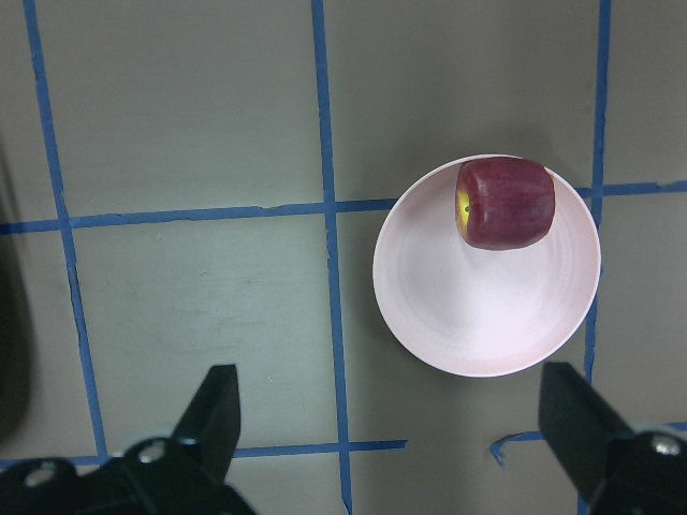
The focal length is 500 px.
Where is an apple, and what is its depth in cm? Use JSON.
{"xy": [505, 193], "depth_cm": 37.7}
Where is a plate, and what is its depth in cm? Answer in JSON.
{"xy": [480, 313], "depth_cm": 46.8}
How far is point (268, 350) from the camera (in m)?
0.478
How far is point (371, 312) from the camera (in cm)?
47.2
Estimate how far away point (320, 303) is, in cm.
46.9
